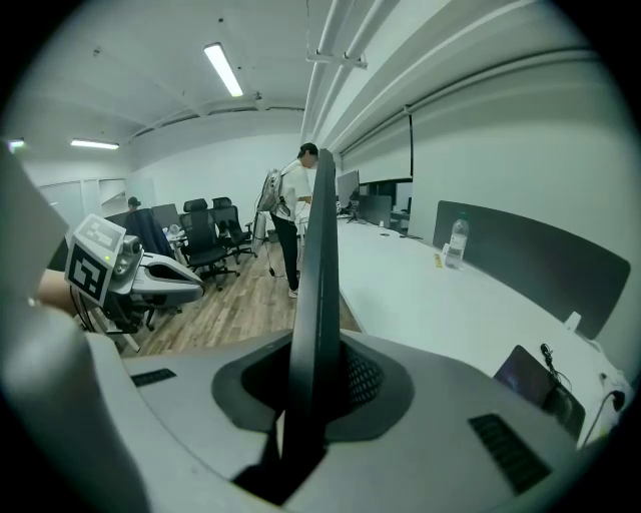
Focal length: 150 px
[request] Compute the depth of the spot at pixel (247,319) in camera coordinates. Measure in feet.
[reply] Around 4.3ft.
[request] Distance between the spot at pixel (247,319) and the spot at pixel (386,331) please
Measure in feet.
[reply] Around 4.6ft.
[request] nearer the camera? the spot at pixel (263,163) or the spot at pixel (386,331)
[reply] Pretty sure it's the spot at pixel (386,331).
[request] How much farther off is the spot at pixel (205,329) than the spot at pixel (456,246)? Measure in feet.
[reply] Just about 2.2ft.
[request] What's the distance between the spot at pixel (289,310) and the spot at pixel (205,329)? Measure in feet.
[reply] roughly 2.8ft
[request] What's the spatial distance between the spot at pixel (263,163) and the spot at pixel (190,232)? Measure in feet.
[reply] About 7.9ft, straight-line.
